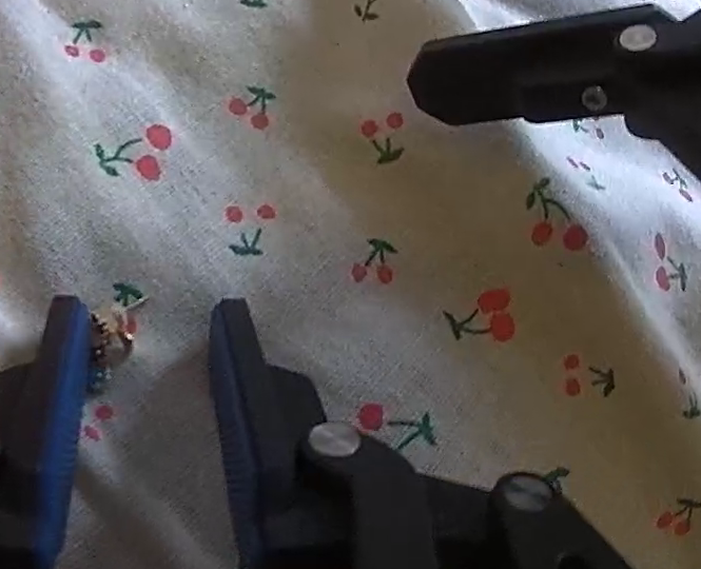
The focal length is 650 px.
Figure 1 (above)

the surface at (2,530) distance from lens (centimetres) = 6.5
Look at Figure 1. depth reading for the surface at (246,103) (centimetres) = 14.5
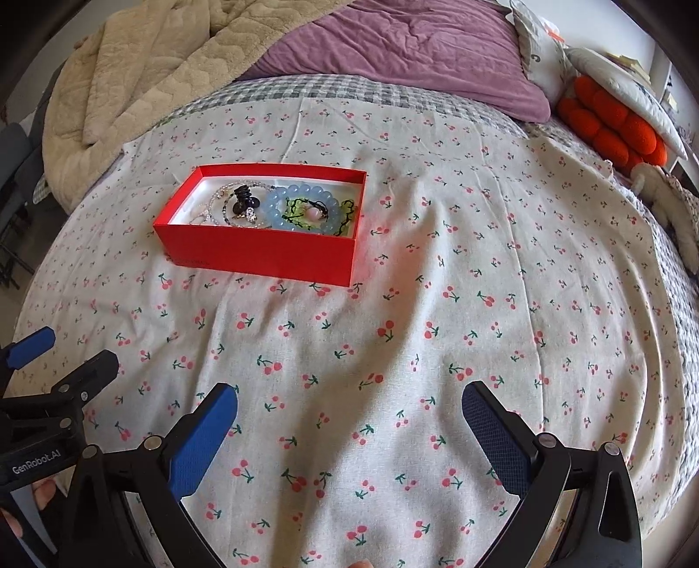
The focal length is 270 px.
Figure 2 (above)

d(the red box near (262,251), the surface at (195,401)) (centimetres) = 12.7
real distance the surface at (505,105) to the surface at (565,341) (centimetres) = 59.7
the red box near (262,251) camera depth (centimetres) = 19.7
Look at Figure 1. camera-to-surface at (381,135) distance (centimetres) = 14.8
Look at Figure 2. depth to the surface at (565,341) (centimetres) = 19.4
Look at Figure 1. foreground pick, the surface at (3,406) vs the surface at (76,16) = surface at (3,406)
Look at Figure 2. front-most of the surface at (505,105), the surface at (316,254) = surface at (316,254)
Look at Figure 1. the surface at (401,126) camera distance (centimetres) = 14.7
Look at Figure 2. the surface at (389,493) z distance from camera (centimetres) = 14.5
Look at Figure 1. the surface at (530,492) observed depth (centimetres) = 8.3
